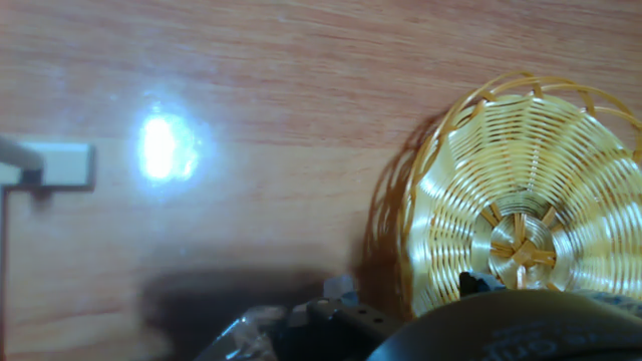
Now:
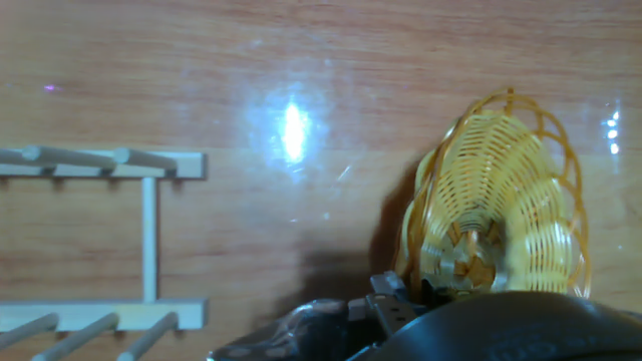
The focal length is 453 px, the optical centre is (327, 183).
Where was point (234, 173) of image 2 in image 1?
[142, 179]
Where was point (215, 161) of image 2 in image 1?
[107, 160]
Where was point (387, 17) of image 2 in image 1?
out of view
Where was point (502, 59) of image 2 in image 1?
[489, 40]
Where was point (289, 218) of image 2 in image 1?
[230, 245]
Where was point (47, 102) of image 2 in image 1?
out of view
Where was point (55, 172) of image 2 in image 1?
out of view
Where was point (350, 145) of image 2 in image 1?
[316, 140]
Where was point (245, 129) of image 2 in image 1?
[160, 111]
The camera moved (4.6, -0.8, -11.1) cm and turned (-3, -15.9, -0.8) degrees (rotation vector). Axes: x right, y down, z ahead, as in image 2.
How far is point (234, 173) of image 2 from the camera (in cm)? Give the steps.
Match in image 1: (142, 179)
Lens distortion: small
With the camera's turn undone = (142, 179) rotated by (3, 15.9, 0.8) degrees = (277, 155)
Parallax in x = 277 - 234 = 43 px
Pixels from centre = 277 - 327 = -50 px
Depth = (focal length * move right - pixels from centre * move ahead) / parallax = (453 * 4.6 - (-50) * (-11.1)) / 43 = (2083.8 - 555) / 43 = 1528.8 / 43 = 35.6 cm
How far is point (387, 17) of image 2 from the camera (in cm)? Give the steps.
Match in image 1: out of view, so can't triangulate
Estimated depth ~ 36.0 cm
